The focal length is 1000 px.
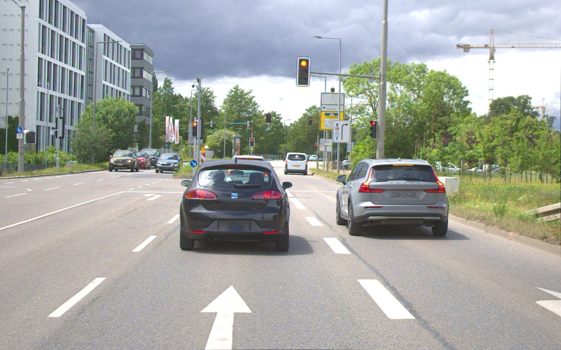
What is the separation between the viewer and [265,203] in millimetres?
14939

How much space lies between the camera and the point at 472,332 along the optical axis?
28.5 ft

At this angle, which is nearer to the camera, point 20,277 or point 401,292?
point 401,292

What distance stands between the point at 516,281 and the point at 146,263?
16.7 ft

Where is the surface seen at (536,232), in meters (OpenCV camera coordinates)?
(4.60, 1.08, 17.89)

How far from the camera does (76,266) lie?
13.6 meters

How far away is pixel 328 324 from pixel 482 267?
5.20 metres

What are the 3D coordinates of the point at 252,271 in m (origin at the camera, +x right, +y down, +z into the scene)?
(-0.34, 1.31, 13.06)

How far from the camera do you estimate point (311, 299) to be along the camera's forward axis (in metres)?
10.7

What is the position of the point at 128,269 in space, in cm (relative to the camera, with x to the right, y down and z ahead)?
(-197, 128, 1309)

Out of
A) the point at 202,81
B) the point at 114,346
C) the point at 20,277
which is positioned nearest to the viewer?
the point at 114,346

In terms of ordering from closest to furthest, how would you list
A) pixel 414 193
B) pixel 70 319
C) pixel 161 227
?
pixel 70 319 → pixel 414 193 → pixel 161 227

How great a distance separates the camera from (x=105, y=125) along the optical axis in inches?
3144

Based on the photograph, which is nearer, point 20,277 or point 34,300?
point 34,300

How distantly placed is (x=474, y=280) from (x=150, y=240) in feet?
22.9

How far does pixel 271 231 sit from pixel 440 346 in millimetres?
6998

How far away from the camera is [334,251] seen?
16.2 m

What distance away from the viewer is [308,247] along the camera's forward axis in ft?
54.9

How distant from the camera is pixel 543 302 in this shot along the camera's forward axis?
10.7 m

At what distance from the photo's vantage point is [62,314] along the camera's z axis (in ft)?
31.1

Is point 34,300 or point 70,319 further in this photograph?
point 34,300

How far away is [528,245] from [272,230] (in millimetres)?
5260

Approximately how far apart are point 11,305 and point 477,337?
4661 mm
